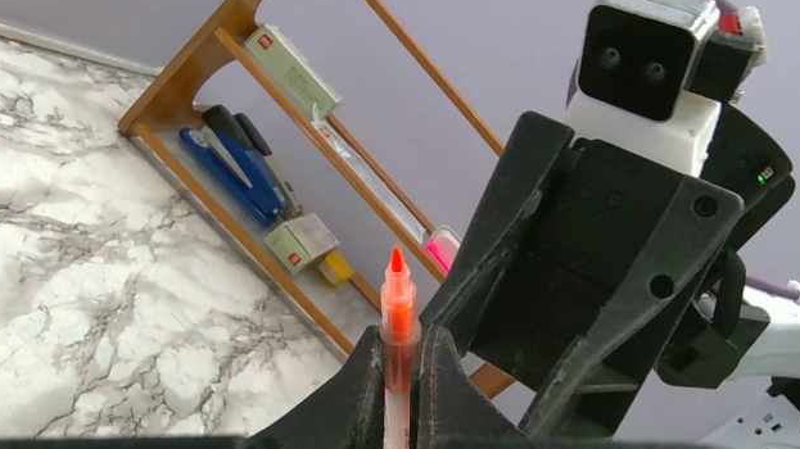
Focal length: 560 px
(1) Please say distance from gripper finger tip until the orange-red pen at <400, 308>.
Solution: 30 millimeters
